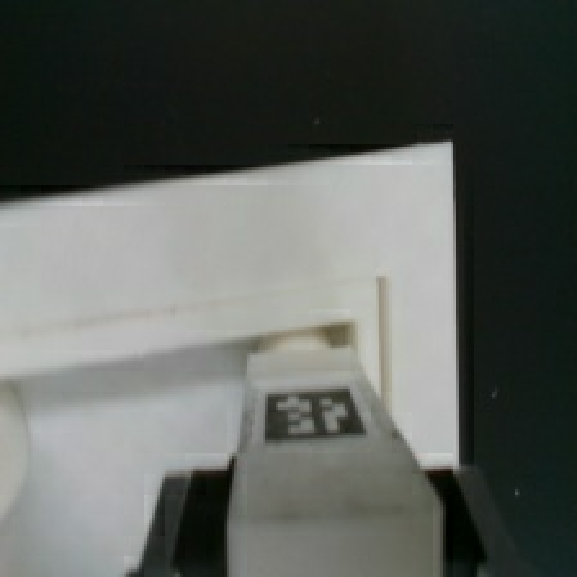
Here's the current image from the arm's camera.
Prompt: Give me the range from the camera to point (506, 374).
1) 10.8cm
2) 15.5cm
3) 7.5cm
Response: 2)

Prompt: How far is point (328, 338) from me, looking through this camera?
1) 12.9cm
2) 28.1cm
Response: 1)

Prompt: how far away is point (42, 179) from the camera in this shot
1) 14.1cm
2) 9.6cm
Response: 1)

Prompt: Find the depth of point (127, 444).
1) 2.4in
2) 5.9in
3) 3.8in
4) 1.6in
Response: 2)

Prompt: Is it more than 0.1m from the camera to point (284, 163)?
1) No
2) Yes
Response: 2)

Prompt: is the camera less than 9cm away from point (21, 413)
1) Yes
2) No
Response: 2)

